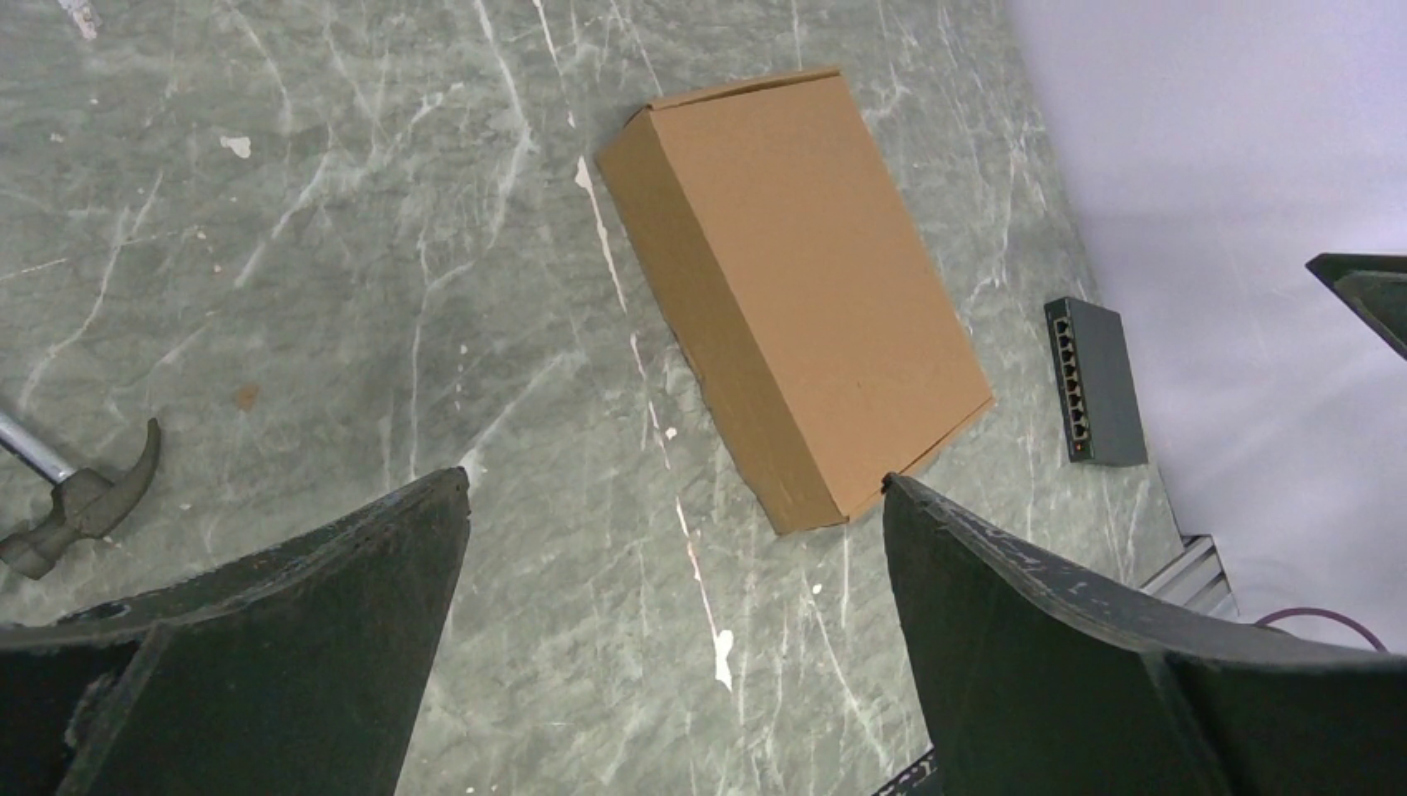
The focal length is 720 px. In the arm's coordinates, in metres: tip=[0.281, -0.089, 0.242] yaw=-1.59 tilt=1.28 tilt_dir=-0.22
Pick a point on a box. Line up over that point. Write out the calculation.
Box: at (769, 224)
Spot straight below the gripper: (416, 570)
Error right in the picture: about 0.157 m
Error up in the picture: about 0.206 m
Picture right, in the arm's axes = (cos(yaw), sin(yaw)) = (cos(-1.59), sin(-1.59)) = (-0.019, -1.000)
Picture up, in the arm's axes = (-sin(yaw), cos(yaw)) = (1.000, -0.019)
Move = error right * picture right + error up * picture up = 0.157 * (-0.019, -1.000) + 0.206 * (1.000, -0.019) = (0.203, -0.161) m
New position = tip + move = (0.281, -0.089) + (0.203, -0.161) = (0.484, -0.250) m
Length of the move = sqrt(0.203^2 + (-0.161)^2) = 0.259 m
Already lined up (within 0.02 m)? 0.259 >= 0.02, so no
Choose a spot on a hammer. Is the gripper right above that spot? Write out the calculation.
Hammer: at (95, 501)
Spot straight below the gripper: (416, 570)
Error right in the picture: about -0.121 m
Error up in the picture: about 0.016 m
Picture right, in the arm's axes = (cos(yaw), sin(yaw)) = (cos(-1.59), sin(-1.59)) = (-0.019, -1.000)
Picture up, in the arm's axes = (-sin(yaw), cos(yaw)) = (1.000, -0.019)
Move = error right * picture right + error up * picture up = -0.121 * (-0.019, -1.000) + 0.016 * (1.000, -0.019) = (0.018, 0.121) m
New position = tip + move = (0.281, -0.089) + (0.018, 0.121) = (0.299, 0.032) m
Length of the move = sqrt(0.018^2 + 0.121^2) = 0.122 m
Lined up (within 0.02 m)? 0.122 >= 0.02, so no
